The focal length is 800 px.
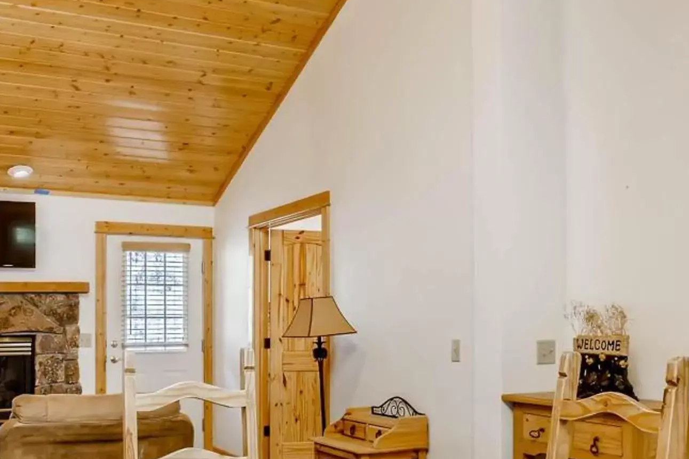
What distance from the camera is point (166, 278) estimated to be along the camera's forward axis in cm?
738

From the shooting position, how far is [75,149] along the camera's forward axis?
643 centimetres

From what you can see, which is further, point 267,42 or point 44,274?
point 44,274

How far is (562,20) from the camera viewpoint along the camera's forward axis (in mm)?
3998

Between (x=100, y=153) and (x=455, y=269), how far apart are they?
3.64 meters

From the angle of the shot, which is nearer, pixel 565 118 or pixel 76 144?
pixel 565 118

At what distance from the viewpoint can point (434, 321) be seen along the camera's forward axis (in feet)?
13.9

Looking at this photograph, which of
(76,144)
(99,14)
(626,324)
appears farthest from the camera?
(76,144)

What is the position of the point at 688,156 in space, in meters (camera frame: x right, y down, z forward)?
(1.36, -0.27, 3.33)

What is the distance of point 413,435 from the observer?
4.11 metres

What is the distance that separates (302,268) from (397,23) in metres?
2.46

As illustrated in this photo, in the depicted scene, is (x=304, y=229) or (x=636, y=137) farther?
(x=304, y=229)

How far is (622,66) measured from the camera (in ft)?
12.0

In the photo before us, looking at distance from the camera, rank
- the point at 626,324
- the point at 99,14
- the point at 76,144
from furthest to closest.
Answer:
1. the point at 76,144
2. the point at 99,14
3. the point at 626,324

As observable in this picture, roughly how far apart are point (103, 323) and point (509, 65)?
4.58 m

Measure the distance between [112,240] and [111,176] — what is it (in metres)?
0.61

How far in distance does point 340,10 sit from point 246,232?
2.02 meters

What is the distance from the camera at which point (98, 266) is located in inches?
278

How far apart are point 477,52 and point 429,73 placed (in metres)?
0.47

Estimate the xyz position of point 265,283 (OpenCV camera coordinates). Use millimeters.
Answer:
(-650, 454, 6394)

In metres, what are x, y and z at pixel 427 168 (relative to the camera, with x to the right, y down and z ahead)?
(0.43, -0.30, 4.38)

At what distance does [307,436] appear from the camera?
6301mm

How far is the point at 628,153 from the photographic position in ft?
11.8
